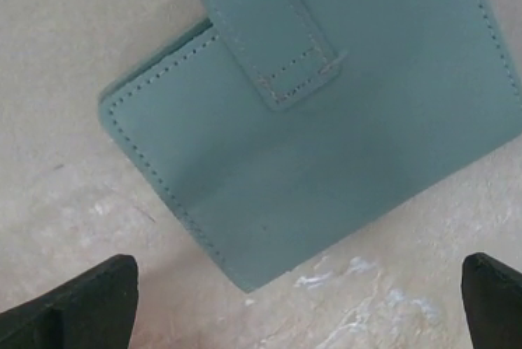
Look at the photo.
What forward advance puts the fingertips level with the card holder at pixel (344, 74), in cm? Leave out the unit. 3.9
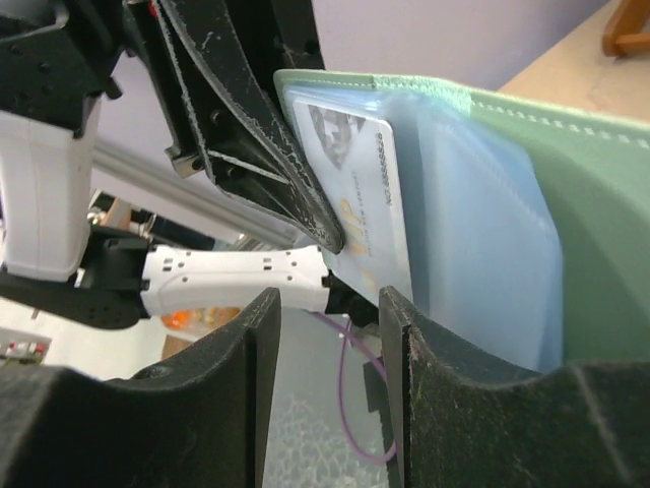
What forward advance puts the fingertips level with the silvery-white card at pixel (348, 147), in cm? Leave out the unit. 2.8
